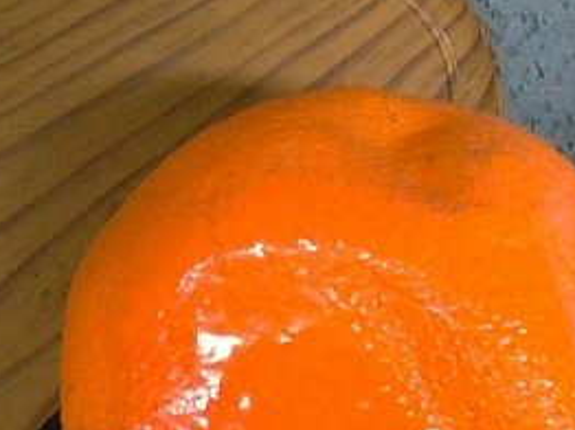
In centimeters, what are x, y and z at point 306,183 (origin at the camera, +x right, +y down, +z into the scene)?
(0.2, -0.3, 7.7)

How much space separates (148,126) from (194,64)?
12 mm

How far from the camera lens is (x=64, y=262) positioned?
128 millimetres

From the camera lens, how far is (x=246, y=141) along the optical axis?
0.083m

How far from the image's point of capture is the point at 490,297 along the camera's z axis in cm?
7.3

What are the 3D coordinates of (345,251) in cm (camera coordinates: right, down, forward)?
(0.5, 0.3, 7.4)

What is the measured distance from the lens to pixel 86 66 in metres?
0.133

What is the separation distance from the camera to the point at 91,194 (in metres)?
0.130

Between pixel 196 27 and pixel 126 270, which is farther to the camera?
pixel 196 27

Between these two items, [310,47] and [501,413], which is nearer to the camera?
[501,413]

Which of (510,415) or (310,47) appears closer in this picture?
(510,415)

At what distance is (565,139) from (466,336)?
0.106 metres

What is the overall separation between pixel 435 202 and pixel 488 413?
0.019 meters

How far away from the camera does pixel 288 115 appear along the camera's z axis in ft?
0.288

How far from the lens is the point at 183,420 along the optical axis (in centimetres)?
7.4

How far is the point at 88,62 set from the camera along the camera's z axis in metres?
0.133

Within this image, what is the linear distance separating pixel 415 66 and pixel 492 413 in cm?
8.6

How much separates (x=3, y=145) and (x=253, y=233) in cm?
6.7

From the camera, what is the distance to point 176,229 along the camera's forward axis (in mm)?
77

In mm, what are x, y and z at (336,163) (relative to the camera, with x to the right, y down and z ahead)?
(4, -5, 80)
